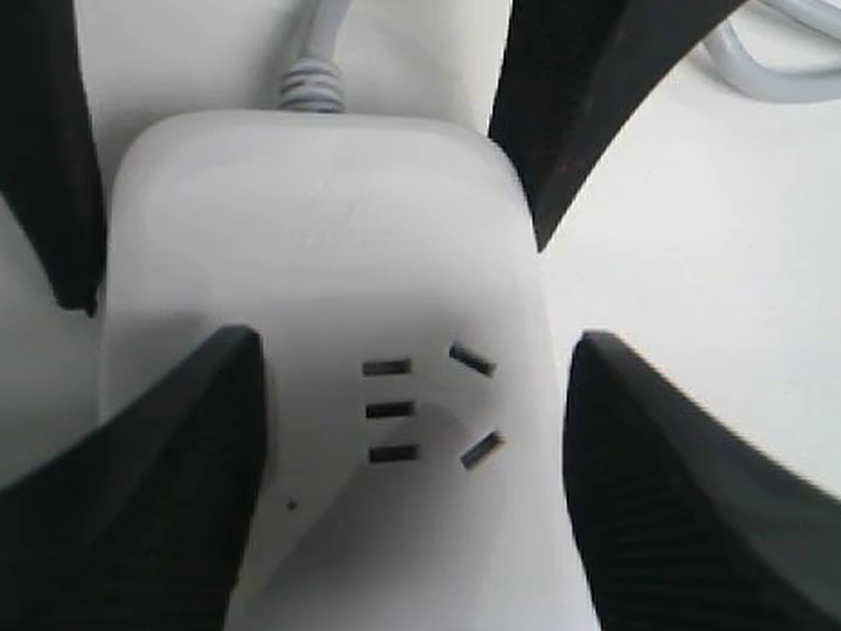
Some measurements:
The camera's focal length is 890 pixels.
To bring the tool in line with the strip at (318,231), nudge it left.
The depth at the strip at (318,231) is 0.141 m.
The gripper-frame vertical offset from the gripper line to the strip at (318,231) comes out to 0.019 m up.
